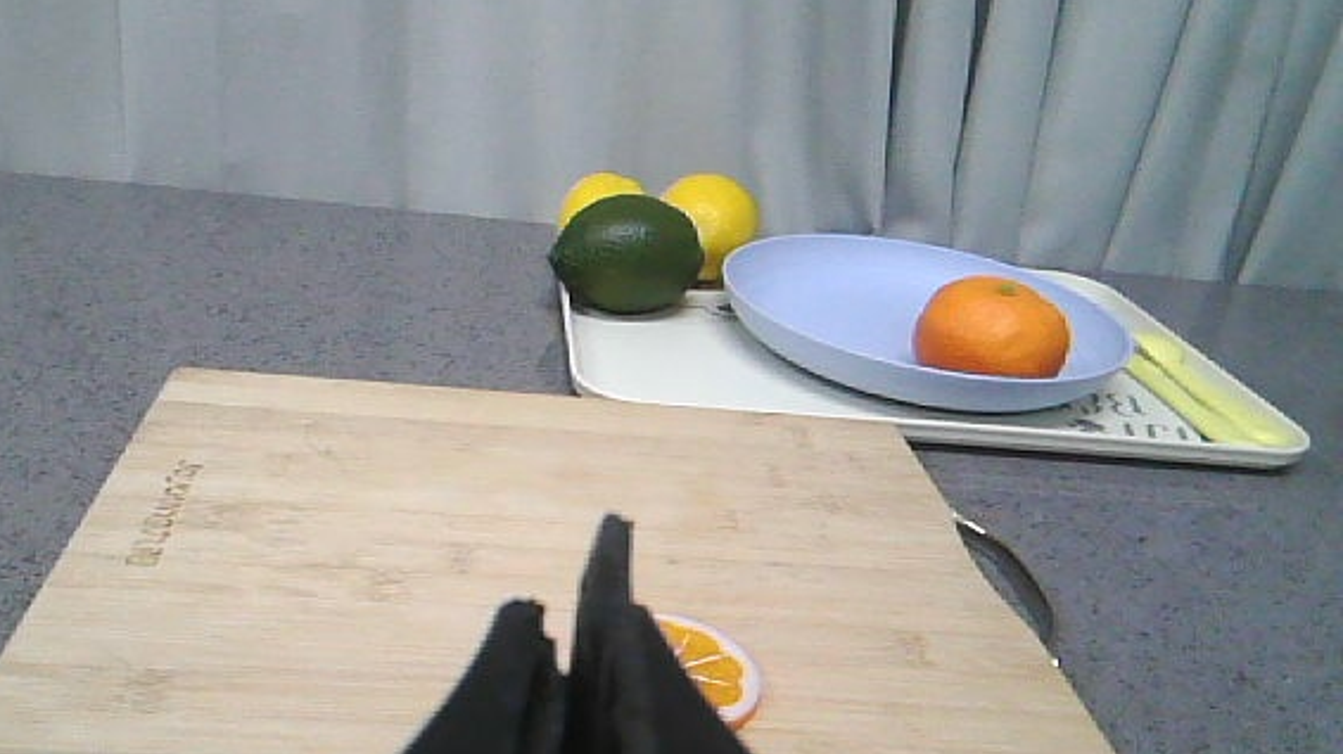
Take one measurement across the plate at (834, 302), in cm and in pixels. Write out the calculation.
Actual size: about 21.4 cm
Opposite edges: (728, 285), (1123, 364)
Size in pixels = sqrt((1123 - 728)^2 + (364 - 285)^2) = 403 px
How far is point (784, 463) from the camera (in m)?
0.50
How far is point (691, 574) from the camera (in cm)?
41.3
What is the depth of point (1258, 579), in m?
0.49
